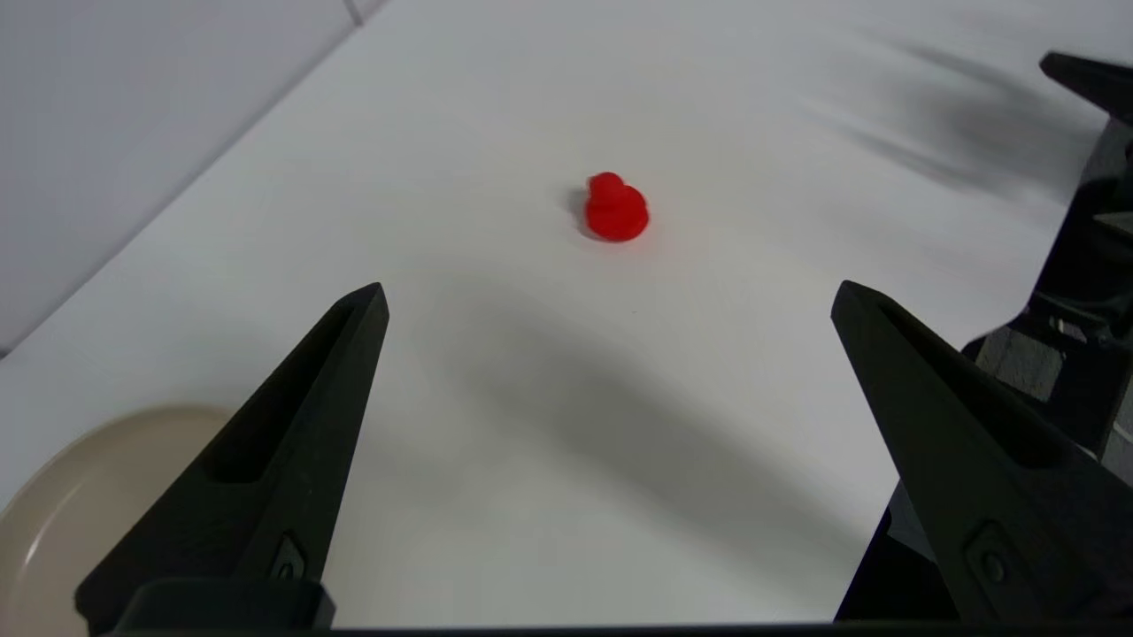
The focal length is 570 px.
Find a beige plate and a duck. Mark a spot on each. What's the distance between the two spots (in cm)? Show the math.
Beige plate: pixel (62, 504), depth ≈ 37.1 cm
Duck: pixel (614, 209), depth ≈ 40.7 cm
Offset across the image ≈ 41.6 cm
Depth offset = 40.7 - 37.1 = 3.6 cm
Total distance = √(offset across the image² + depth offset²) = √(41.6² + 3.6²) = 41.8 cm
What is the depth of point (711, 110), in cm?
47.8
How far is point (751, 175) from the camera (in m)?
0.447
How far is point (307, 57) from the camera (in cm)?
53.0
